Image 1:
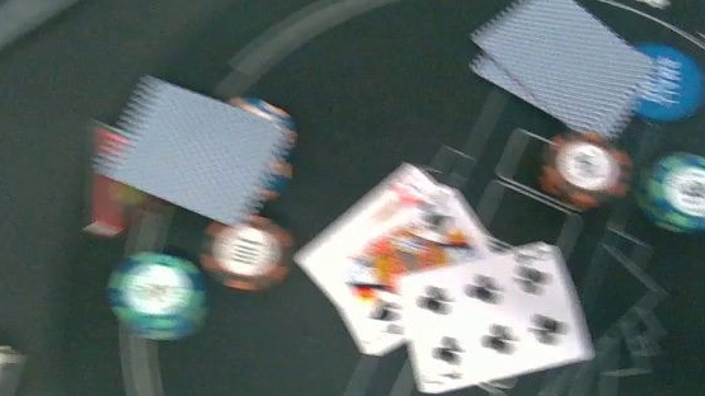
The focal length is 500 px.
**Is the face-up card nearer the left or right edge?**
right

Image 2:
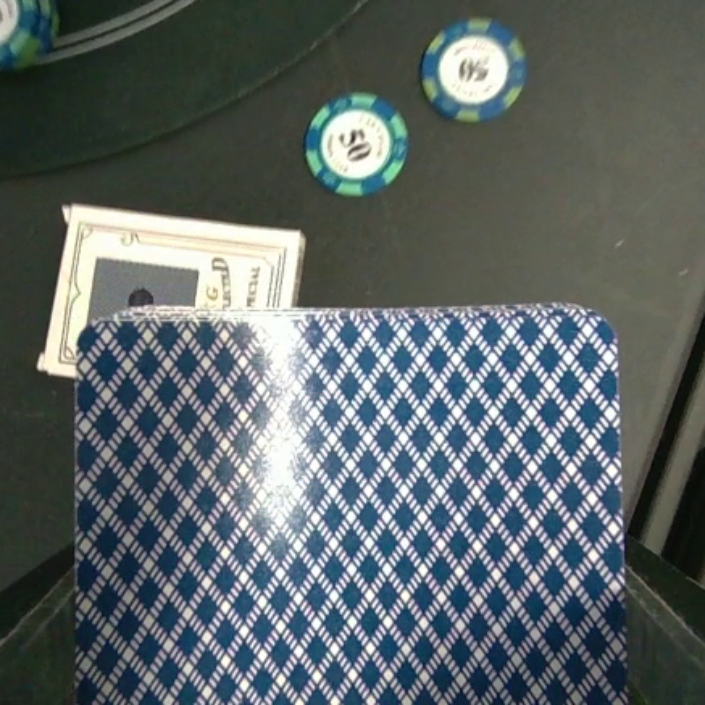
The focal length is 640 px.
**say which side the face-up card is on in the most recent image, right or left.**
left

